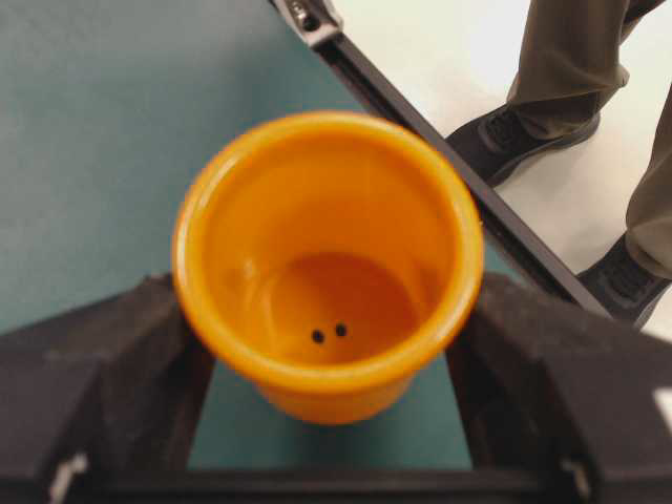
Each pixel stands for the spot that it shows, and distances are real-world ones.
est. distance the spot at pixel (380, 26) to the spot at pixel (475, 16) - 7 in
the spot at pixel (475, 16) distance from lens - 46 in
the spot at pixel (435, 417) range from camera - 7 in
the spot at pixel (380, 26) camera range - 45 in
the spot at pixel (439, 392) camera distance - 7 in
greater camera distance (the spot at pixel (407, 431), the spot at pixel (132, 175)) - the spot at pixel (132, 175)
